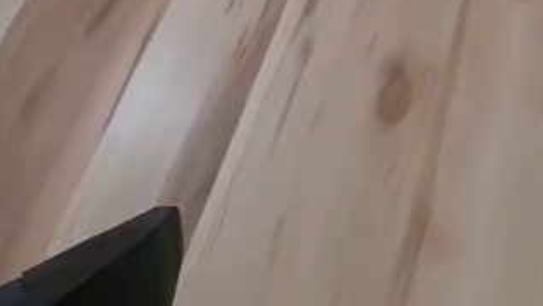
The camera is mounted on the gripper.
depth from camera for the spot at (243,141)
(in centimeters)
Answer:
The range from the camera to the spot at (243,141) is 22.7 cm.
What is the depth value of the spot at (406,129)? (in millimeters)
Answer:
Along the camera's viewing axis, the spot at (406,129) is 259 mm out.
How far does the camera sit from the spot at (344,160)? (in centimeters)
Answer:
The camera sees the spot at (344,160) at a depth of 24.3 cm.
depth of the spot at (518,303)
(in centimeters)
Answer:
The camera sees the spot at (518,303) at a depth of 26.4 cm.
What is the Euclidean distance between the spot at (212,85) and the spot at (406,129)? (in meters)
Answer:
In the real scene, the spot at (212,85) and the spot at (406,129) are separated by 0.095 m, point to point.
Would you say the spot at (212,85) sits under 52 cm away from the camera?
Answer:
yes
